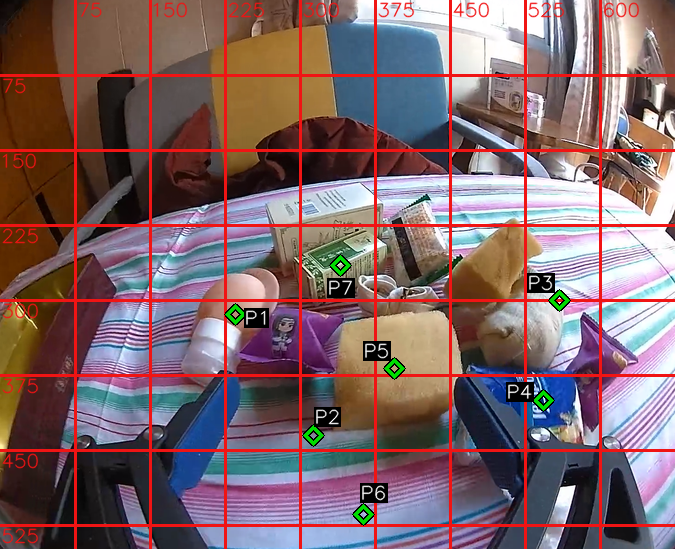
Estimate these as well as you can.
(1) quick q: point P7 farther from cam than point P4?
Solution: yes
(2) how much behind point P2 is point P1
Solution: 3.2cm
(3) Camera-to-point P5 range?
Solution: 13.7cm
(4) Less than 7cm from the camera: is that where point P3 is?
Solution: no
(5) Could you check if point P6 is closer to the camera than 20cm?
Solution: yes
